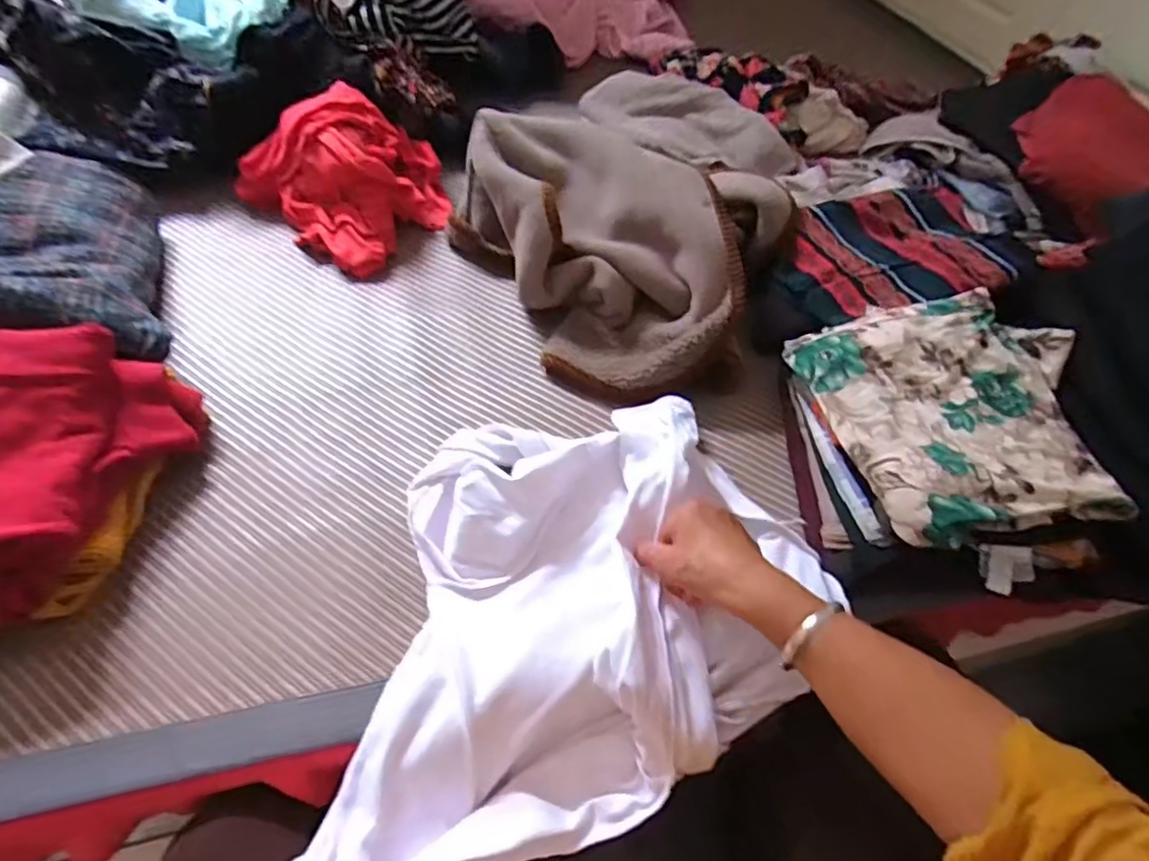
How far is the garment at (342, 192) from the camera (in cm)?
82.2
